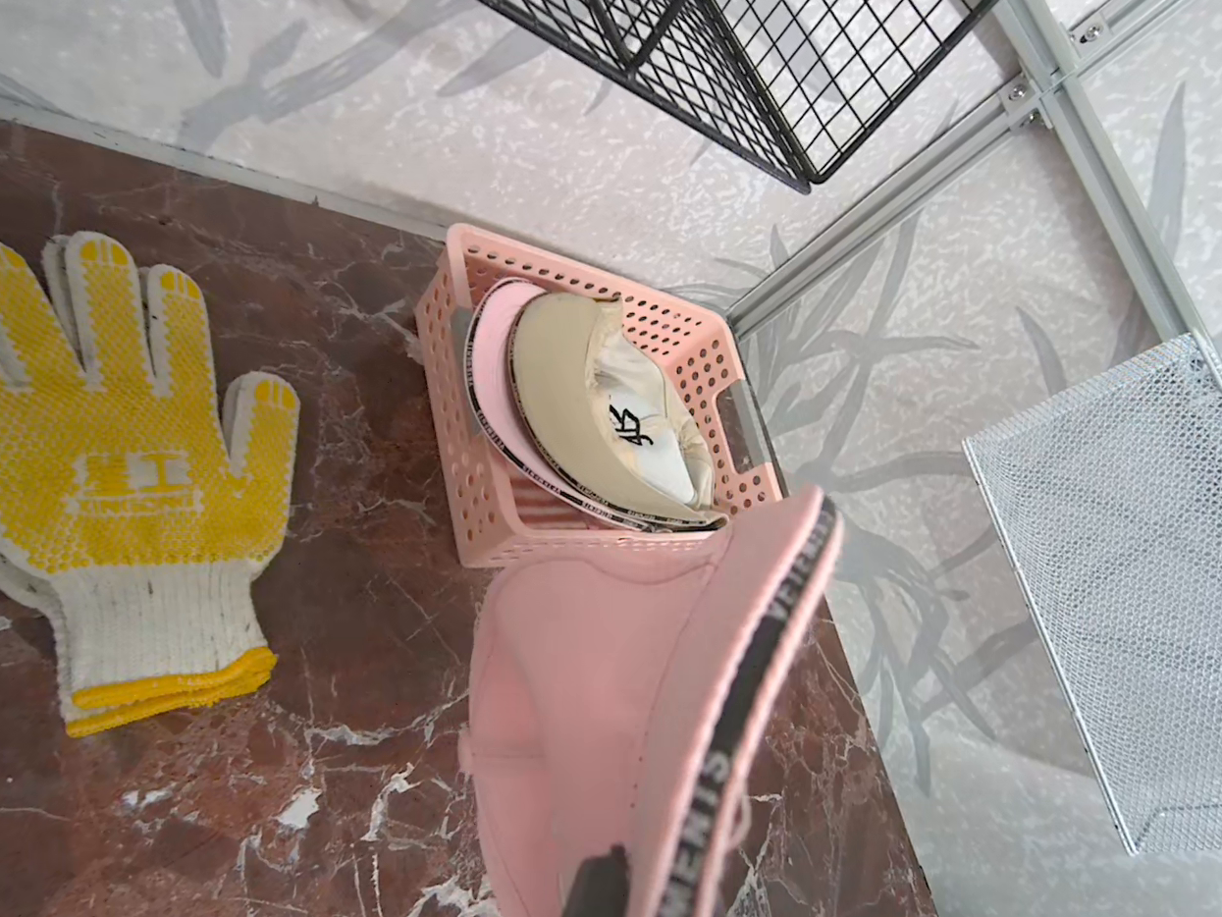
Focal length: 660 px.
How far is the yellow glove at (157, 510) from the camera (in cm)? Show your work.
Physical size: about 21.1 cm
Opposite edges: (53, 291), (244, 693)
Apparent size = sqrt((244 - 53)^2 + (693 - 291)^2) = 445 px
Depth = focal length * physical size / apparent size = 660 * 21.1 / 445 = 31.3 cm
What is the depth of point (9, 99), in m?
0.366
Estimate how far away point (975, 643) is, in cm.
71.0
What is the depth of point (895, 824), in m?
0.679
